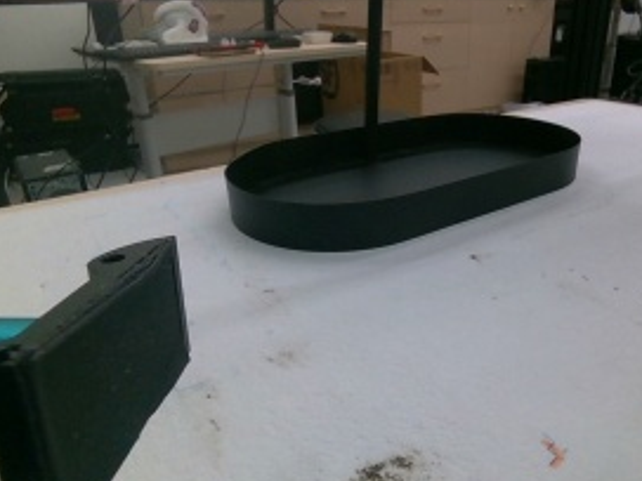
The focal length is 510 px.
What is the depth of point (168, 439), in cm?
17.5
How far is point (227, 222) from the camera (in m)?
0.35
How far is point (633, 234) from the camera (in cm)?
34.4
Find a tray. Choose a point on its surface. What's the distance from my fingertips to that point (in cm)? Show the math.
Where the fingertips would meet: pixel (421, 265), depth ≈ 11.4 cm
Tray: pixel (357, 189), depth ≈ 40.7 cm
Forward = object depth − fingertip depth = 40.7 − 11.4 = 29.3 cm
Right of the fingertips ≈ -2.6 cm
Down from the fingertips ≈ -4.1 cm
Total distance = √(forward² + right² + down²) = √(29.3² + (-2.6)² + (-4.1)²) = 29.7 cm
